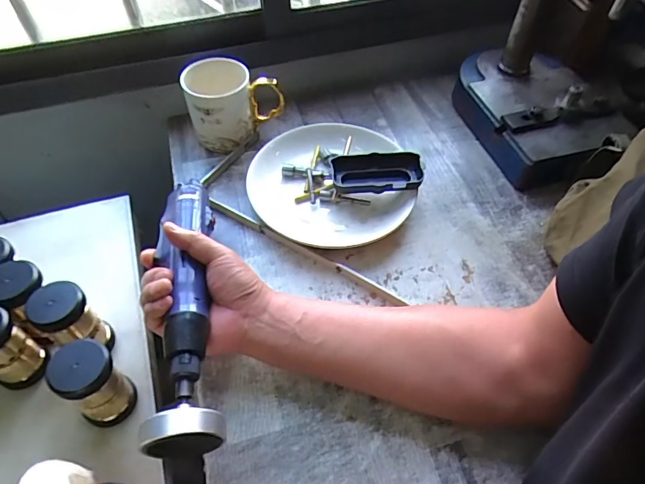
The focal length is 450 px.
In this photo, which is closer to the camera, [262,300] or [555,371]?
[555,371]

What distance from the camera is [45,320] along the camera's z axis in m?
0.370

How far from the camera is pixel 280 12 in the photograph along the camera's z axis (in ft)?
1.919

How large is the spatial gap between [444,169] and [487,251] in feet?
0.451

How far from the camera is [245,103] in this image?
1.909ft

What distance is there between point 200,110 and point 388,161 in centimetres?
24.4

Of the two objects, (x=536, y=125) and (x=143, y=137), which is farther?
(x=143, y=137)

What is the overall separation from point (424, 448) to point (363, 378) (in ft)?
0.275

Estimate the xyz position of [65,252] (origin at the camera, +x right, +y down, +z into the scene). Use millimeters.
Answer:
(-302, 13, 527)

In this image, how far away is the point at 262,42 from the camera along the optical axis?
59.0 centimetres

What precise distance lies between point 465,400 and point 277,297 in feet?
0.603

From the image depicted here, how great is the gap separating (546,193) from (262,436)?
452mm

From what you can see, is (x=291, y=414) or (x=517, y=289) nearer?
(x=291, y=414)

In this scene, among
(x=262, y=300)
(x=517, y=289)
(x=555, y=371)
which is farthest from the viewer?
(x=517, y=289)

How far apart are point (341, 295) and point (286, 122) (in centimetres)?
29.4

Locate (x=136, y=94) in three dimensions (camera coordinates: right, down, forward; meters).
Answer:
(-0.252, -0.200, 0.606)

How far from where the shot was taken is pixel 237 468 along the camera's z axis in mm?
382

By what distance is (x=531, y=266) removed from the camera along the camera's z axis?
1.659 ft

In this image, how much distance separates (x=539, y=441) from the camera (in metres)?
0.389

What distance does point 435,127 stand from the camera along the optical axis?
26.00 inches

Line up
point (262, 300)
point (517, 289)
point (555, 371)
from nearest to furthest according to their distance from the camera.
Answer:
1. point (555, 371)
2. point (262, 300)
3. point (517, 289)

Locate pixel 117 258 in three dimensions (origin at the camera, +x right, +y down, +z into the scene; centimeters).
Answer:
(-23.9, 1.9, 52.3)

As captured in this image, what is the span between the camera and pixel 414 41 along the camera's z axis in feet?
2.211
